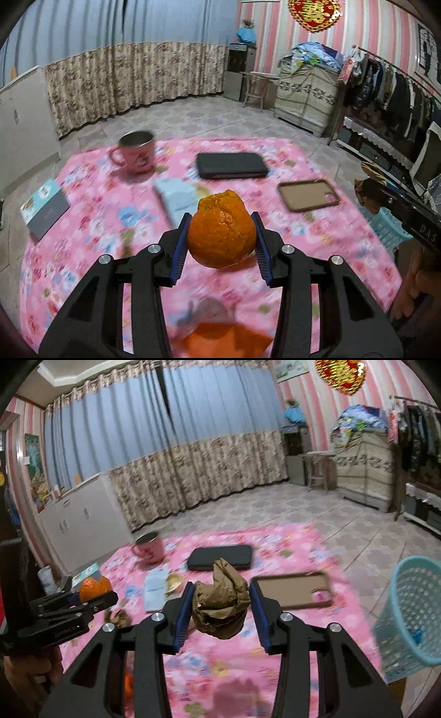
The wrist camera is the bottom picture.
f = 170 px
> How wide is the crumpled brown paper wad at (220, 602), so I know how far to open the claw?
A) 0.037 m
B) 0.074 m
A)
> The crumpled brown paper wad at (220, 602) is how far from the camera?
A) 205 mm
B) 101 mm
B)
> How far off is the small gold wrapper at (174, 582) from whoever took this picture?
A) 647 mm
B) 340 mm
B)
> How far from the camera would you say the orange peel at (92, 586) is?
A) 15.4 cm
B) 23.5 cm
A)
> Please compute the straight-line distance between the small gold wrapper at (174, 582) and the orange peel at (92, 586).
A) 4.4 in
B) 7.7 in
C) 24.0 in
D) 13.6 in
B)
